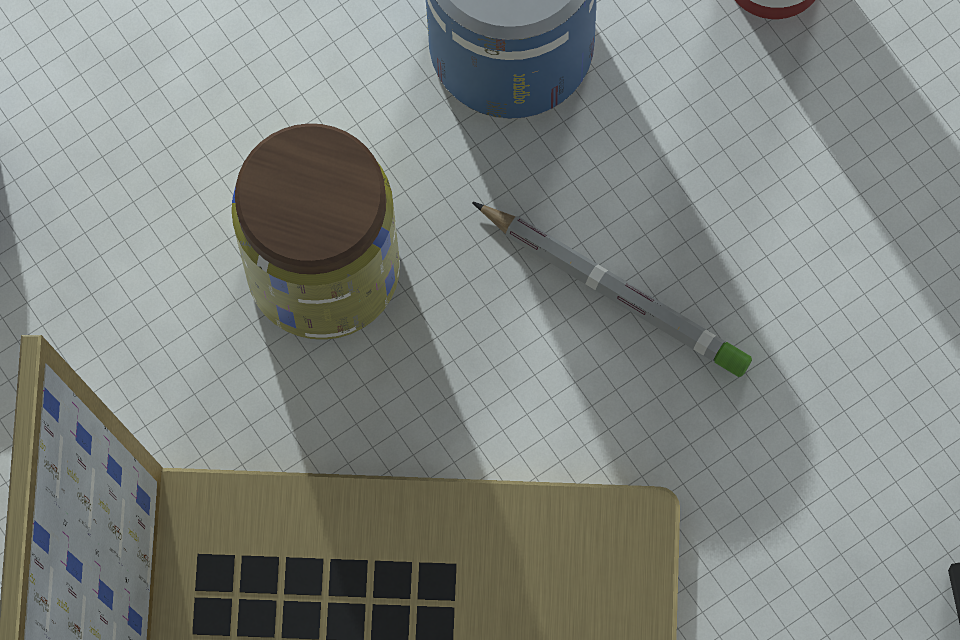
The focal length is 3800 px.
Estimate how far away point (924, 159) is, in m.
1.684
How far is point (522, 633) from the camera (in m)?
1.615
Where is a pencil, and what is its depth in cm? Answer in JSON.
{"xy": [619, 291], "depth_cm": 165.9}
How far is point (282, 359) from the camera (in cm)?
166.3
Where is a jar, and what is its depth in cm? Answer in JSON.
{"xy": [316, 231], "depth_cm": 156.5}
